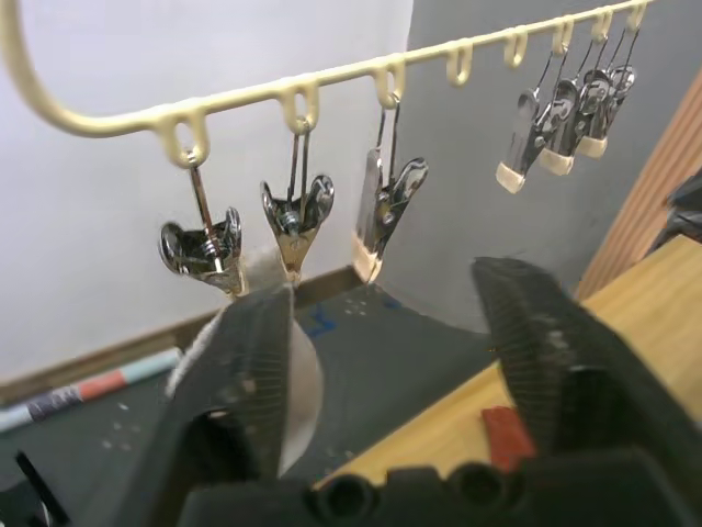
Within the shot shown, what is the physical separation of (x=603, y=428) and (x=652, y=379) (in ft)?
0.038

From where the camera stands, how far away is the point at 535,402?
7.9 centimetres

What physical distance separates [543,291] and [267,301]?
0.186ft

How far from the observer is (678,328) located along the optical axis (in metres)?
0.380

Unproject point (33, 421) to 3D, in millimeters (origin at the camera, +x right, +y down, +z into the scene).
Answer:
(-676, 336, 888)

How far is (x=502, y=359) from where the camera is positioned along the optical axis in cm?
8.7

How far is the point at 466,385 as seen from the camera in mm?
353

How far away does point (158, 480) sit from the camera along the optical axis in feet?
0.216

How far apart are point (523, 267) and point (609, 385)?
3.3 centimetres

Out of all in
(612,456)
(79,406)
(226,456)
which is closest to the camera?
(612,456)

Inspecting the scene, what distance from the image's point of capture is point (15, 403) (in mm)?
921

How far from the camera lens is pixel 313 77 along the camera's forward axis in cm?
11.8

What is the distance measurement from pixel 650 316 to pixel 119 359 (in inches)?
41.02

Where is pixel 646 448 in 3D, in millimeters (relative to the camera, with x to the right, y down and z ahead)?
(43, 28, 63)

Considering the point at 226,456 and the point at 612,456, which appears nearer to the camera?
the point at 612,456

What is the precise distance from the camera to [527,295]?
8.2cm

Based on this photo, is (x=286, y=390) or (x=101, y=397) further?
(x=101, y=397)

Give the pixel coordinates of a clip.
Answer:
(297,214)
